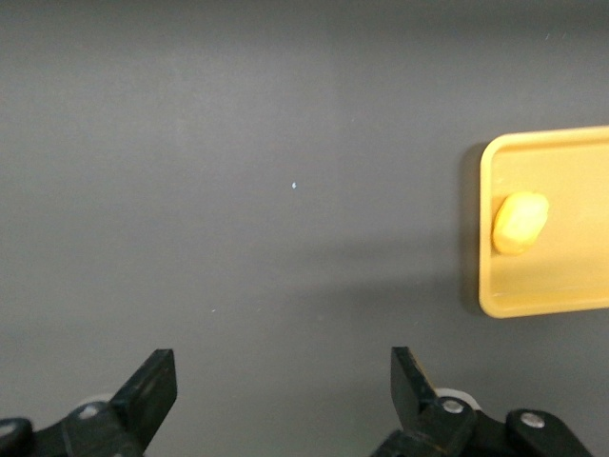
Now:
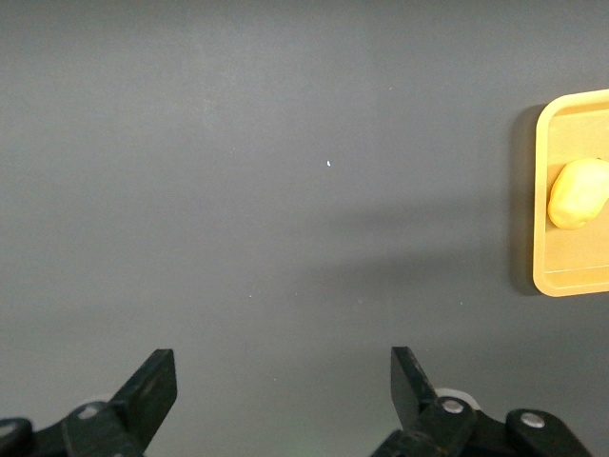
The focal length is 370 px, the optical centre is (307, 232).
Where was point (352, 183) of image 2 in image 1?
[315, 205]
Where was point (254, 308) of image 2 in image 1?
[216, 324]
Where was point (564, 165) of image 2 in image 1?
[505, 197]
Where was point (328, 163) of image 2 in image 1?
[294, 185]
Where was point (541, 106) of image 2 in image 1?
[485, 143]
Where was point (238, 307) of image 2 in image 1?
[200, 322]
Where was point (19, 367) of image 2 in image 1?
out of view
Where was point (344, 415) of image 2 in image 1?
[302, 435]
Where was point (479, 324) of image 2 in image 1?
[432, 343]
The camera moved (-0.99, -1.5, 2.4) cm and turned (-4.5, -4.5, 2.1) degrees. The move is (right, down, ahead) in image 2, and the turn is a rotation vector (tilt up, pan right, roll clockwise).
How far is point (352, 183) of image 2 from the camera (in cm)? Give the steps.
Same point in image 1: (315, 205)
Lens distortion: small
Corrected for the turn = (315, 205) rotated by (4.5, 4.5, -2.1) degrees = (343, 175)
Shift in x = 343 - 352 = -9 px, too small to triangulate
Depth by eye: about 49.6 cm
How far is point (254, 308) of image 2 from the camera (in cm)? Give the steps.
Same point in image 1: (216, 324)
Lens distortion: small
Corrected for the turn = (216, 324) rotated by (4.5, 4.5, -2.1) degrees = (250, 295)
Shift in y = 295 - 308 = -13 px
Pixels from centre = 295 - 232 = 63 px
Depth = (focal length * move down - pixels from centre * move ahead) / shift = (370 * (-1.5) - 63 * 2.4) / (-13) = (-555 - 151.2) / (-13) = -706.2 / (-13) = 54.3 cm
